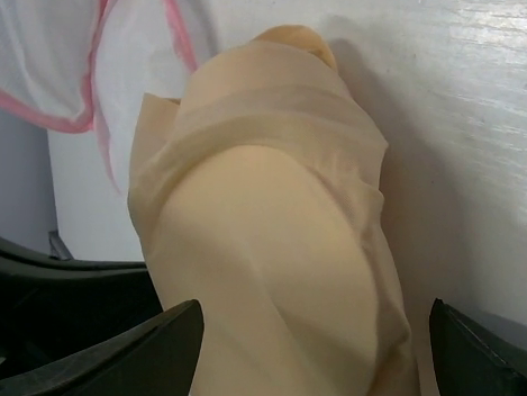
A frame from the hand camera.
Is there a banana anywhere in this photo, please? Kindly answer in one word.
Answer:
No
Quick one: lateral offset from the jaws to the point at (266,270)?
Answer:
1.5 cm left
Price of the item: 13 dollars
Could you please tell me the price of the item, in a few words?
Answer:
13 dollars
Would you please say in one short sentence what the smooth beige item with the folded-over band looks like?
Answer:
It looks like a piece of soft beige fabric, possibly a garment or a padded cup.
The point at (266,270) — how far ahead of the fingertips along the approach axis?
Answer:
0.7 cm
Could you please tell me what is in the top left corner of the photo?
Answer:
It is a piece of white fabric with pink edging.
